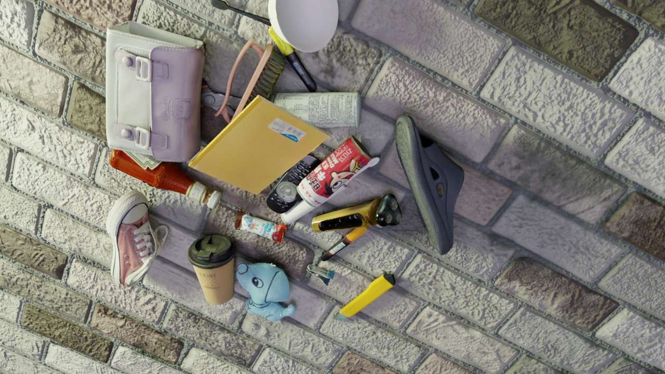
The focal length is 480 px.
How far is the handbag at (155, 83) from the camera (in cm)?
77.6
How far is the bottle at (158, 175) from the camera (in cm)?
88.2
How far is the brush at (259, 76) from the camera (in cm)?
77.1
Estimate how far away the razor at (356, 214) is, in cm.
86.7
